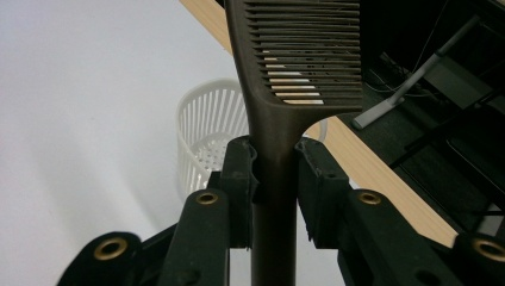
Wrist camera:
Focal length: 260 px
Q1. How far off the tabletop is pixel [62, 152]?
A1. approximately 0 mm

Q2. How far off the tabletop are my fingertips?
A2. approximately 177 mm

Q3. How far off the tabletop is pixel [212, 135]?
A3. approximately 16 mm

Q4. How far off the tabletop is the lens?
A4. approximately 267 mm

